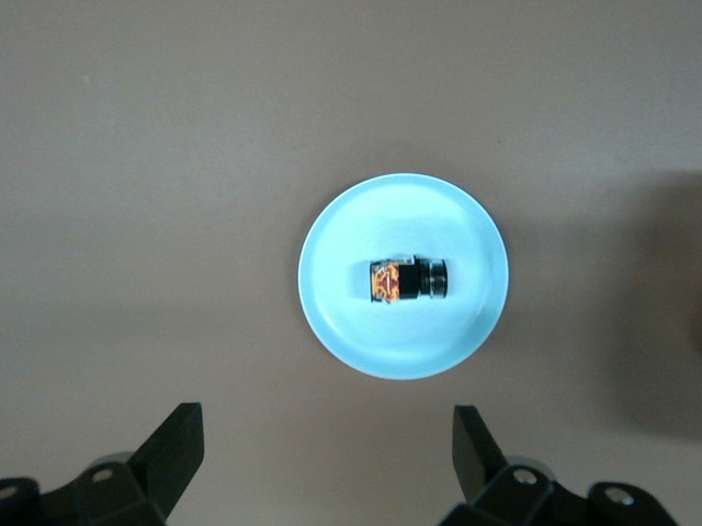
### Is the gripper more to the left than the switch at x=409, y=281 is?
yes

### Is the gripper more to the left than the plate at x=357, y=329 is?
yes

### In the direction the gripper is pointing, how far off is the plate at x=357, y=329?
Something like 23.4 centimeters.

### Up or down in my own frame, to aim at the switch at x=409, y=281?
Up, in the image.

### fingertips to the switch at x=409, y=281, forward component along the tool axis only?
That'd be 20.3 centimeters.

